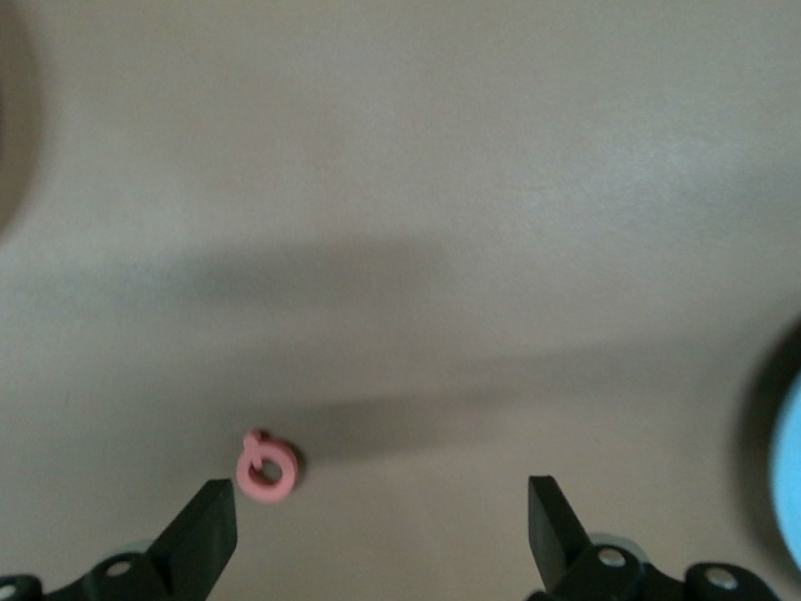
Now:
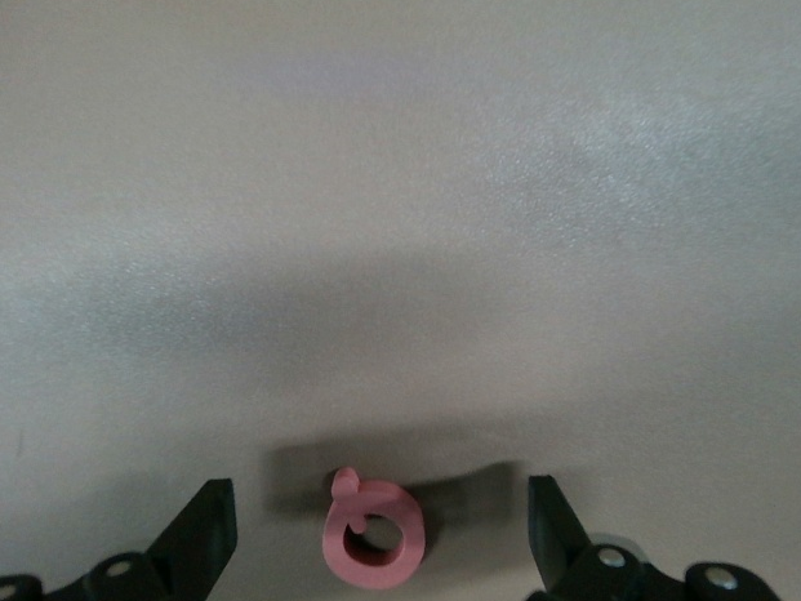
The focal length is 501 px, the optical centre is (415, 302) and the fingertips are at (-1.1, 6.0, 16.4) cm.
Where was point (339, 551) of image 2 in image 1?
[246, 478]
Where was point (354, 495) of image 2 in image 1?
[256, 446]
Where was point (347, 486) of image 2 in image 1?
[252, 441]
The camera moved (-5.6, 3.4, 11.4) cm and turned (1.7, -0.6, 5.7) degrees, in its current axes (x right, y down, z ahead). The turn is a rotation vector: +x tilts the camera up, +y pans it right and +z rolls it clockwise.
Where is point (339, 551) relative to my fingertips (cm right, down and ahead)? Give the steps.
Match in image 1: (246, 478)
Lens distortion: small
Without the rotation = (246, 478) rotated by (-1.7, 0.6, -5.7) degrees = (269, 510)
Shift in x = 269 − 339 = -70 px
Pixels from centre = 269 − 415 = -146 px
Depth = (focal length × move right − pixels from centre × move ahead) / shift = (501 × (-5.6) − (-146) × 11.4) / (-70) = (-2805.6 − (-1664.4)) / (-70) = -1141.2 / (-70) = 16.3 cm
Right of the camera = (x − centre x) × depth / focal length = (339 − 415) × 16.3 / 501 = -2.5 cm
Down from the camera = (y − centre y) × depth / focal length = (551 − 302) × 16.3 / 501 = 8.1 cm
Offset = (right, down, depth) − fingertips = (-2.5, 8.1, 16.3) − (-1.1, 6.0, 16.4) = (-1.4, 2.1, -0.1) cm
If I closed now, would that point be between the fingertips? no
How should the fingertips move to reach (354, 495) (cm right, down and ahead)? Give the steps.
Match in image 1: (256, 446)
Lens distortion: small
Without the rotation = (256, 446) rotated by (-1.7, 0.6, -5.7) degrees = (276, 477)
Shift in x = 276 − 354 = -78 px
Pixels from centre = 276 − 415 = -139 px
Depth = (focal length × move right − pixels from centre × move ahead) / shift = (501 × (-5.6) − (-139) × 11.4) / (-78) = (-2805.6 − (-1584.6)) / (-78) = -1221 / (-78) = 15.7 cm
Right of the camera = (x − centre x) × depth / focal length = (354 − 415) × 15.7 / 501 = -1.9 cm
Down from the camera = (y − centre y) × depth / focal length = (495 − 302) × 15.7 / 501 = 6.0 cm
Offset = (right, down, depth) − fingertips = (-1.9, 6.0, 15.7) − (-1.1, 6.0, 16.4) = (-0.8, 0.0, -0.7) cm
If I closed now, would that point be between the fingertips? yes
